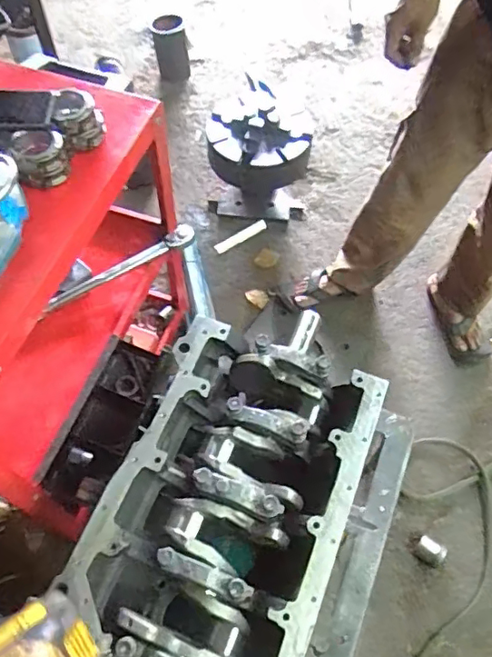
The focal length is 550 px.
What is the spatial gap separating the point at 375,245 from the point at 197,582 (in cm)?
96.7

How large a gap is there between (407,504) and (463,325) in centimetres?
51.2

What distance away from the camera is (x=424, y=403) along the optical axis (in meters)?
1.408

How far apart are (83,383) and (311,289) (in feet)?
2.417

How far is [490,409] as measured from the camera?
1410mm

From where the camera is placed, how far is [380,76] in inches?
80.52

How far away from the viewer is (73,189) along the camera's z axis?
2.714 ft

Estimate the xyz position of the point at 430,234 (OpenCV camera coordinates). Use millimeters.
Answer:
(566, -286, 1703)

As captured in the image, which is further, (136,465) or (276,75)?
(276,75)

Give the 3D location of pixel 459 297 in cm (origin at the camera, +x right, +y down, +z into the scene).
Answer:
(57.2, -8.1, 147.9)

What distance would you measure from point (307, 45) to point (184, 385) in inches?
77.80

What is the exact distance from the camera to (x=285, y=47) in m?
2.247

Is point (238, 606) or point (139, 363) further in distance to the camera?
point (139, 363)

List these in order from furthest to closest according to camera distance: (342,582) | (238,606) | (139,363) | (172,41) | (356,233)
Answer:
(172,41)
(356,233)
(139,363)
(342,582)
(238,606)

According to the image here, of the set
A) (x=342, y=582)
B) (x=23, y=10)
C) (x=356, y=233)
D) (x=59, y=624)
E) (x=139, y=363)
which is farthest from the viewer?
(x=356, y=233)

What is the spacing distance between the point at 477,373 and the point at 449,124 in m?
0.688

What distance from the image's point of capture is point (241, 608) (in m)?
0.650

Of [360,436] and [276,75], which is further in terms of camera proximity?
[276,75]

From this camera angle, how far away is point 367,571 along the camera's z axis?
91.7 cm

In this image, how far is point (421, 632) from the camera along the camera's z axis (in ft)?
3.790

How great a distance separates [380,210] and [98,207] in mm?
700

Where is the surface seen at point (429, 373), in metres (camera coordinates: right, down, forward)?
(0.490, 0.120, 1.465)

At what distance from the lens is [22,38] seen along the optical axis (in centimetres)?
129.0
